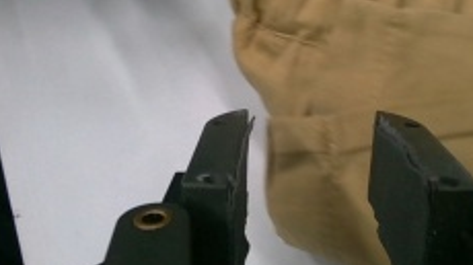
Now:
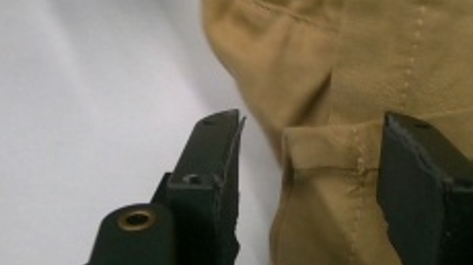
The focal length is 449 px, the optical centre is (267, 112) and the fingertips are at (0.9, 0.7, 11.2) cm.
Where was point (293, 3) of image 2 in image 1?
[300, 32]
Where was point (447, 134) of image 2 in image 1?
[433, 132]
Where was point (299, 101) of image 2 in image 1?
[305, 107]
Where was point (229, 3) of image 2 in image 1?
[253, 35]
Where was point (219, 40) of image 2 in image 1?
[246, 63]
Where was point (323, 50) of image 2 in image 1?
[323, 66]
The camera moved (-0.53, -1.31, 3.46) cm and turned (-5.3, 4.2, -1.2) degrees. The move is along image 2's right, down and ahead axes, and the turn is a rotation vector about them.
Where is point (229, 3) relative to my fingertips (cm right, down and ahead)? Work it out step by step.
Match in image 1: (253, 35)
Lens distortion: small
Corrected for the turn = (253, 35) rotated by (5.3, -4.2, 1.2) degrees = (221, -10)
Shift in y = -10 − 3 = -13 px
Pixels from centre = -10 − 112 = -122 px
Depth = (focal length × move down − pixels from centre × move ahead) / shift = (449 × (-1.31) − (-122) × 3.46) / (-13) = (-588.19 − (-422.12)) / (-13) = -166.07 / (-13) = 12.8 cm
Right of the camera = (x − centre x) × depth / focal length = (229 − 267) × 12.8 / 449 = -1.1 cm
Down from the camera = (y − centre y) × depth / focal length = (3 − 112) × 12.8 / 449 = -3.1 cm
From the fingertips = (right, down, depth) − fingertips = (-1.1, -3.1, 12.8) − (0.9, 0.7, 11.2) = (-2.0, -3.8, 1.6) cm
Is that point where the fingertips would close? no
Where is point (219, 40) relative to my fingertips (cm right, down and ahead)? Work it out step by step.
Match in image 1: (246, 63)
Lens distortion: small
Corrected for the turn = (246, 63) rotated by (5.3, -4.2, 1.2) degrees = (214, 19)
Shift in y = 19 − 40 = -21 px
Pixels from centre = 19 − 112 = -93 px
Depth = (focal length × move down − pixels from centre × move ahead) / shift = (449 × (-1.31) − (-93) × 3.46) / (-21) = (-588.19 − (-321.78)) / (-21) = -266.41 / (-21) = 12.7 cm
Right of the camera = (x − centre x) × depth / focal length = (219 − 267) × 12.7 / 449 = -1.4 cm
Down from the camera = (y − centre y) × depth / focal length = (40 − 112) × 12.7 / 449 = -2.0 cm
From the fingertips = (right, down, depth) − fingertips = (-1.4, -2.0, 12.7) − (0.9, 0.7, 11.2) = (-2.3, -2.7, 1.5) cm
Is that point where the fingertips would close? no
